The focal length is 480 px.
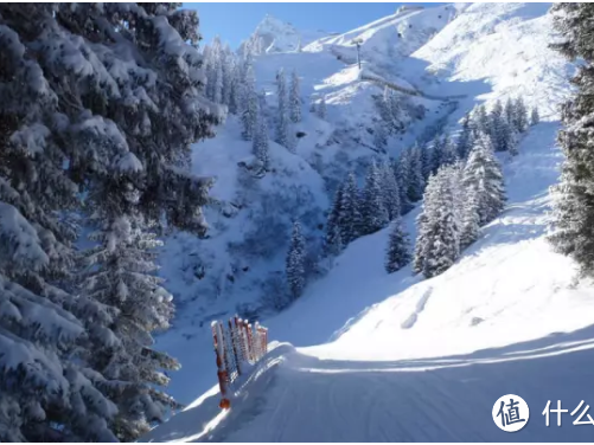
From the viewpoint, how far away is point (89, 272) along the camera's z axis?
13422 millimetres

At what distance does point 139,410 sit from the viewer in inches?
484

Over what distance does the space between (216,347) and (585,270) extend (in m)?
13.9

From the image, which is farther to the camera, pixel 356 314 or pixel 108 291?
pixel 356 314

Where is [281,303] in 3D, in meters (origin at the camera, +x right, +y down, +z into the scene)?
(-2.10, 11.05, 65.18)

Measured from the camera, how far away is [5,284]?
3993mm

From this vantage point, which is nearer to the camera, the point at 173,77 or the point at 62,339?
the point at 62,339

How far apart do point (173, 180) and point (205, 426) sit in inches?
156

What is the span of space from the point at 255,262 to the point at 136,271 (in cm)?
6364

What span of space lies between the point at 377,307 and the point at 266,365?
29834mm

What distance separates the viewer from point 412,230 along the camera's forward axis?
6167 centimetres

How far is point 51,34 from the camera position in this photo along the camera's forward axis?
447 centimetres

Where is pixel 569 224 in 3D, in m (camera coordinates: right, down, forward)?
(9.41, 0.06, 16.56)

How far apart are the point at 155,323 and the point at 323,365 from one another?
19.0ft

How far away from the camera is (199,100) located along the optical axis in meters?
5.86

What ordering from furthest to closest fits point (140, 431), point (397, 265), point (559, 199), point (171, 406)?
point (397, 265)
point (559, 199)
point (171, 406)
point (140, 431)

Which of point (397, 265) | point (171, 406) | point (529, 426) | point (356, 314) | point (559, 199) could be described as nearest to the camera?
point (529, 426)

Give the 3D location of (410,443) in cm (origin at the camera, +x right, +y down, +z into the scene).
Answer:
(128, 249, 540)

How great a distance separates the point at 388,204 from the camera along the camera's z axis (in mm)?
70017

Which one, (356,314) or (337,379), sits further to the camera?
(356,314)

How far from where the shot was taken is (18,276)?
5254 millimetres

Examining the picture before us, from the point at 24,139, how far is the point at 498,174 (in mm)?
52445

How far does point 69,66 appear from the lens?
427 cm
